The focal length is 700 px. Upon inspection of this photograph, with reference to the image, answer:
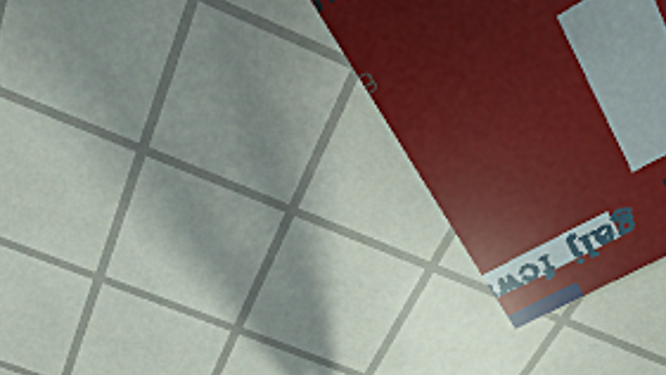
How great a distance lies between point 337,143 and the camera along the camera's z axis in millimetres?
146

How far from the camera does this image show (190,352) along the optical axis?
16.7 cm

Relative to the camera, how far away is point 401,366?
0.17 m

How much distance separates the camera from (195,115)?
144 mm
